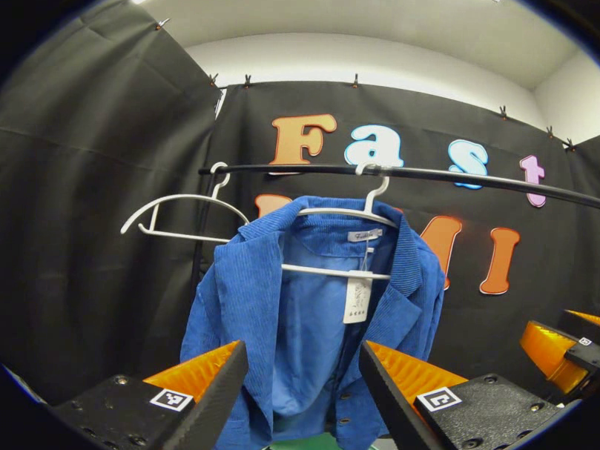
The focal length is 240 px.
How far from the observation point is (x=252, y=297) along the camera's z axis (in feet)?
0.85

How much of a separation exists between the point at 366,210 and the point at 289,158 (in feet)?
2.08

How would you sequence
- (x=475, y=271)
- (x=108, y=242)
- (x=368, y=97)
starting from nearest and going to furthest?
(x=108, y=242) → (x=475, y=271) → (x=368, y=97)

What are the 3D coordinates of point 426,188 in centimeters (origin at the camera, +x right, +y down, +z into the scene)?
(45.8, -15.3, 76.8)

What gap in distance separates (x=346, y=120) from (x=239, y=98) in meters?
0.55

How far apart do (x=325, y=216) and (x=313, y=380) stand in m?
0.30

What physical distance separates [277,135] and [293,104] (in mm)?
199

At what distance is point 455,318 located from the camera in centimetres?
69.0

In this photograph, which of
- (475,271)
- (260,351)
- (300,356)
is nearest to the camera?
(260,351)

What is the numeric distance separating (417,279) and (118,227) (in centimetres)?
79.7

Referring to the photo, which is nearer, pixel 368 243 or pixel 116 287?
pixel 368 243

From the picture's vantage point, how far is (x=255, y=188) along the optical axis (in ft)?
2.96

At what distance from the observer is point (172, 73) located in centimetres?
64.2

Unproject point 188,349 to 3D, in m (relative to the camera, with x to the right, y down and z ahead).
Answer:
(-0.162, 0.200, 0.267)

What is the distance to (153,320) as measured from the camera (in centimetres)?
71.5

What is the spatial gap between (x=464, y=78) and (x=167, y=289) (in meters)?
1.84

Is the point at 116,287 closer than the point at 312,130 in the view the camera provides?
Yes

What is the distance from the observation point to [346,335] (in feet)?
1.13

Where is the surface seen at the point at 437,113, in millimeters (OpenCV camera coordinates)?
(588, -552, 791)

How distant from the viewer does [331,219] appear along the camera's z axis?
1.103ft

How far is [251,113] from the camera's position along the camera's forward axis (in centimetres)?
95.4

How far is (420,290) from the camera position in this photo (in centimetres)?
31.9

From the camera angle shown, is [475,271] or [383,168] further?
[475,271]
